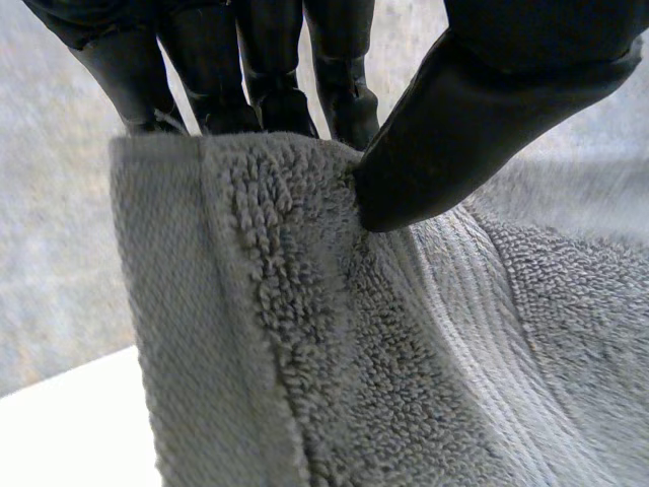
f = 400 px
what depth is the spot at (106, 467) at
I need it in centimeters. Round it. 32 centimeters
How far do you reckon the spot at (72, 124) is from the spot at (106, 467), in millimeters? 416 millimeters
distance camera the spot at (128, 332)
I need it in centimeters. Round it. 56 centimeters
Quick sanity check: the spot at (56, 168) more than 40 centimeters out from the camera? Yes
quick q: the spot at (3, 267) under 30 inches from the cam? Yes
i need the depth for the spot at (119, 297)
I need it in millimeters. 552 millimeters
